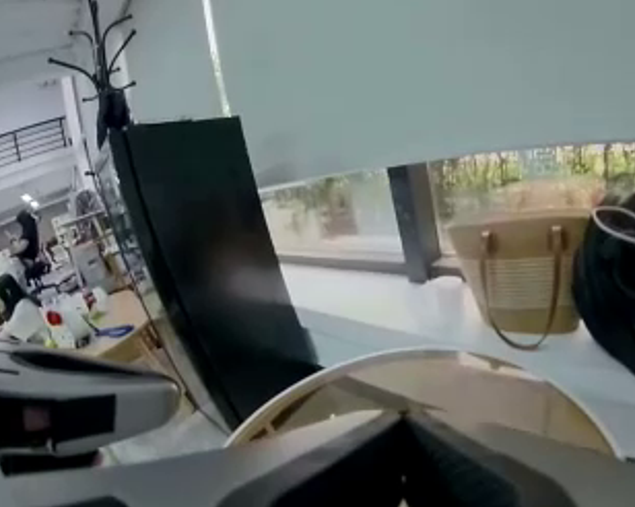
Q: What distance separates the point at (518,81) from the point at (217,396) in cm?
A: ~116.5 centimeters
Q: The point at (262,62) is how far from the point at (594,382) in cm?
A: ~135.9 centimeters
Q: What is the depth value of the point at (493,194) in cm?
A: ~90.1 centimeters
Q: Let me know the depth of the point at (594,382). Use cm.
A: ~41.6 centimeters
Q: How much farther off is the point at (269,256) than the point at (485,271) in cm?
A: ~44.8 centimeters
